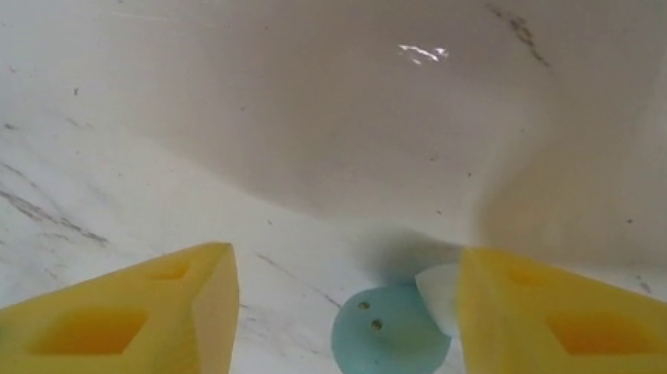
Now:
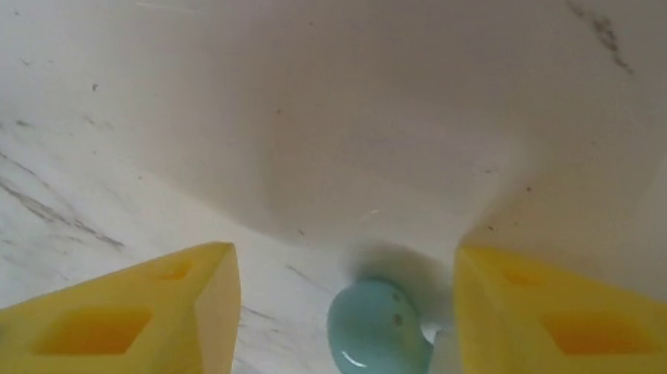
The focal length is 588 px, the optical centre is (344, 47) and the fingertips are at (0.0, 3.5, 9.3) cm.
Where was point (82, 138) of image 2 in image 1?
[66, 139]
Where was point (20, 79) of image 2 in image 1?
[7, 85]
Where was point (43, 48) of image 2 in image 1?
[29, 56]
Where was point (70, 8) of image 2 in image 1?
[52, 18]
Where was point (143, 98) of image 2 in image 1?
[121, 100]
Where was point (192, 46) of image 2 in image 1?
[164, 51]
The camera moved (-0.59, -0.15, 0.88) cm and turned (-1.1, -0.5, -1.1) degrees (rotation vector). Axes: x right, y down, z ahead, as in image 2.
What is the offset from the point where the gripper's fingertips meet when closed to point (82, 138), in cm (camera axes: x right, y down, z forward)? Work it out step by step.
Same point in image 1: (66, 139)
Lens distortion: small
With the camera's turn undone = (66, 139) rotated by (1.1, 0.5, 1.1) degrees = (71, 122)
Shift in y = 122 - 138 = -16 px
Pixels from centre = 122 - 47 = 75 px
Depth = (focal length * move down - pixels from centre * move ahead) / shift = (588 * (-0.15) - 75 * 0.88) / (-16) = (-88.2 - 66) / (-16) = -154.2 / (-16) = 9.6 cm
Right of the camera = (x - centre x) * depth / focal length = (82 - 344) * 9.6 / 588 = -4.3 cm
Down from the camera = (y - centre y) * depth / focal length = (138 - 47) * 9.6 / 588 = 1.5 cm
Offset = (right, down, depth) - fingertips = (-4.3, 1.5, 9.6) - (0.0, 3.5, 9.3) = (-4.3, -2.0, 0.3) cm
Between the fingers? maybe
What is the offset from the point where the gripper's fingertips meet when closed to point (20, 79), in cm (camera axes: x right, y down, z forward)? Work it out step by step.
Same point in image 1: (7, 85)
Lens distortion: small
With the camera's turn undone = (7, 85) rotated by (1.1, 0.5, 1.1) degrees = (14, 67)
Shift in y = 67 - 79 = -12 px
Pixels from centre = 67 - 47 = 20 px
Depth = (focal length * move down - pixels from centre * move ahead) / shift = (588 * (-0.15) - 20 * 0.88) / (-12) = (-88.2 - 17.6) / (-12) = -105.8 / (-12) = 8.8 cm
Right of the camera = (x - centre x) * depth / focal length = (20 - 344) * 8.8 / 588 = -4.8 cm
Down from the camera = (y - centre y) * depth / focal length = (79 - 47) * 8.8 / 588 = 0.5 cm
Offset = (right, down, depth) - fingertips = (-4.8, 0.5, 8.8) - (0.0, 3.5, 9.3) = (-4.8, -3.0, -0.5) cm
Between the fingers? no
